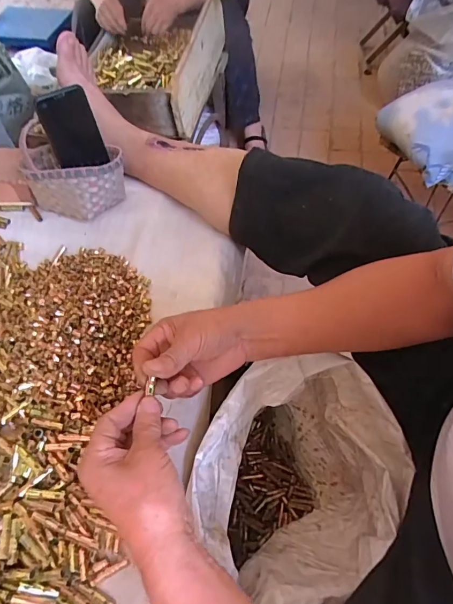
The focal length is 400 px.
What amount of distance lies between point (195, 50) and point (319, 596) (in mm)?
1067

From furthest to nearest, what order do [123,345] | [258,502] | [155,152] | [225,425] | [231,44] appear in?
[231,44]
[258,502]
[155,152]
[123,345]
[225,425]

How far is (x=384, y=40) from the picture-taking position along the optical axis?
2033 millimetres

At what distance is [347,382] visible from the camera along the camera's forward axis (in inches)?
20.88

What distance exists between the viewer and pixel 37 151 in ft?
2.101

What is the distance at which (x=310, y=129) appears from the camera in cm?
164.4

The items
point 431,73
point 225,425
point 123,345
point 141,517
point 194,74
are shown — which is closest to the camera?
point 141,517

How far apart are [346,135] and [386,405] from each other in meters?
1.432

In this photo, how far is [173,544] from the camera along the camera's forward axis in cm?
29.4

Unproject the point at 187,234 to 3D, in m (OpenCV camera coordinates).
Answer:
(-0.060, -0.104, 0.602)

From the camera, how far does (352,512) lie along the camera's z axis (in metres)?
0.577

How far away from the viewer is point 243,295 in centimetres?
119.6

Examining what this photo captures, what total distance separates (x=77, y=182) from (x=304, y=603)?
58.0 cm

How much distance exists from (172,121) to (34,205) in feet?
1.333

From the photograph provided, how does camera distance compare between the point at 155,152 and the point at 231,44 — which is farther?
the point at 231,44

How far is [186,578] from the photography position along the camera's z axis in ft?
0.939

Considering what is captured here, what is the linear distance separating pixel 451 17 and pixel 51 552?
1.879m

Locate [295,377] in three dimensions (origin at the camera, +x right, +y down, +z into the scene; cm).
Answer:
(8.5, 9.4, 49.7)

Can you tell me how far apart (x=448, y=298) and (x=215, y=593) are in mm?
333

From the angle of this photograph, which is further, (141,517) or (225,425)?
(225,425)

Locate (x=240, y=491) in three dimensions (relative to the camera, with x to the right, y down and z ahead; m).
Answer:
(0.025, 0.352, 0.747)

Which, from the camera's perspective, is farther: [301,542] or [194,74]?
[194,74]

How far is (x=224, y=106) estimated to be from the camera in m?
1.293
